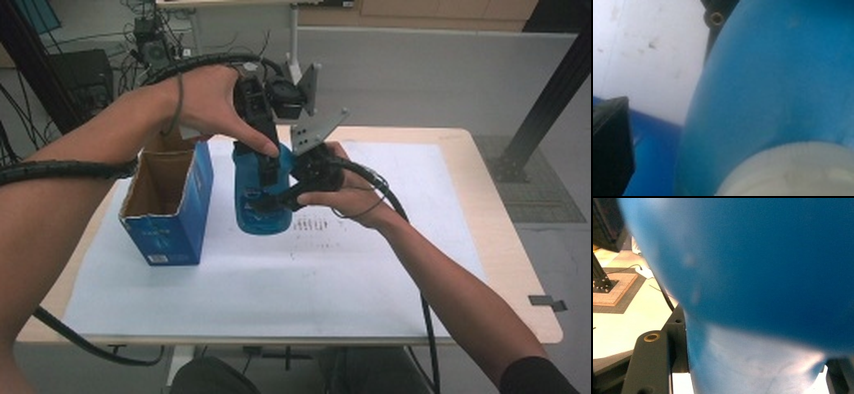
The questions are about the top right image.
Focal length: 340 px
Of the two, the spot at (823, 56) and the spot at (666, 74), the farther is the spot at (666, 74).
Depth-wise, of the spot at (829, 112) and the spot at (624, 148), the nearer is the spot at (829, 112).
The Euclidean distance from the spot at (666, 74) to the spot at (823, 56) measures 0.315 m.
In the real scene, the spot at (829, 112) and the spot at (612, 90) are separated by 0.353 m, point to point.
